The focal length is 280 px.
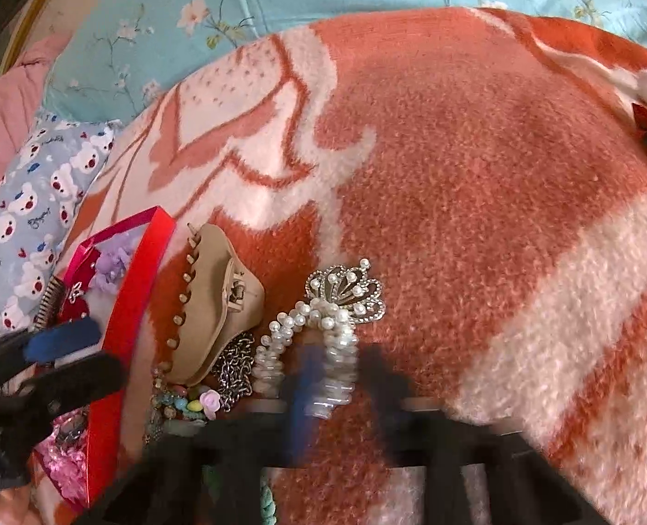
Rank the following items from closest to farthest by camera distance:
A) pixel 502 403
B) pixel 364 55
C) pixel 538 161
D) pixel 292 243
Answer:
1. pixel 502 403
2. pixel 538 161
3. pixel 292 243
4. pixel 364 55

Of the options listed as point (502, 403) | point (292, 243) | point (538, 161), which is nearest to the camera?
point (502, 403)

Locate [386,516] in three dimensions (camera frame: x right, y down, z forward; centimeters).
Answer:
(2.1, 9.1, 6.9)

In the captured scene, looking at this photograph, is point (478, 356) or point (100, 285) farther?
point (100, 285)

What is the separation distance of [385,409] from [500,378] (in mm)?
49

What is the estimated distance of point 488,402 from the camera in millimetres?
83

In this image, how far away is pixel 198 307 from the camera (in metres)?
0.158

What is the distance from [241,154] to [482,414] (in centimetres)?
28.6

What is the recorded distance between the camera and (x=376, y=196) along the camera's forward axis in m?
0.174

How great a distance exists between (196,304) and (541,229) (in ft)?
0.640

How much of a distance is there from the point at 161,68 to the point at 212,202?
0.365m

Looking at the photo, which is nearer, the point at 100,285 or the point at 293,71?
the point at 100,285

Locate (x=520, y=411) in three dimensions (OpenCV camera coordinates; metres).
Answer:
(0.072, 0.054, 0.075)

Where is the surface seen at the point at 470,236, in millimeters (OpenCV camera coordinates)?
(72, -13, 126)

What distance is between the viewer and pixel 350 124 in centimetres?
23.1

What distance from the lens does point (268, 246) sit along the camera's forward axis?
20.0 cm

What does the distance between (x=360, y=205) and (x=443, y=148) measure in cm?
7.0

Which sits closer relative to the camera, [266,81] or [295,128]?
[295,128]

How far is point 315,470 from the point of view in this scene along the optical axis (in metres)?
0.094

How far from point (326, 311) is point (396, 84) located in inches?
8.81

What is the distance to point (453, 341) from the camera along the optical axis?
0.104 m

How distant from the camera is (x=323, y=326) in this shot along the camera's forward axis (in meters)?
0.128

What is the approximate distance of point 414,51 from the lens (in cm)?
23.8
